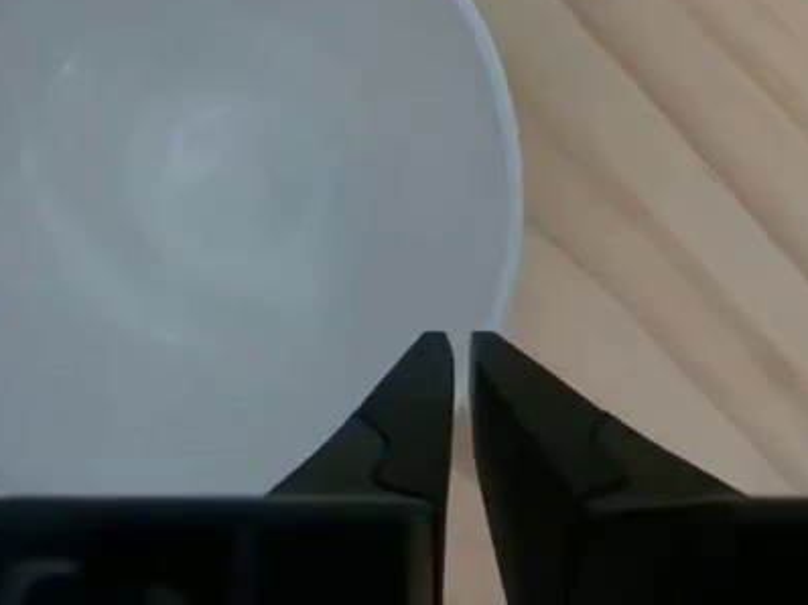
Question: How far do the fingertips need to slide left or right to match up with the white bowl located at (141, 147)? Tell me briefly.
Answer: Should be 90 millimetres to the left.

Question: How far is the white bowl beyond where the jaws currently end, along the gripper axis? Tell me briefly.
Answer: 99 millimetres along the approach axis.

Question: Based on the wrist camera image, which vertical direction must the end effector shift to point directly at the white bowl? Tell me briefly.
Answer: In the picture, up.

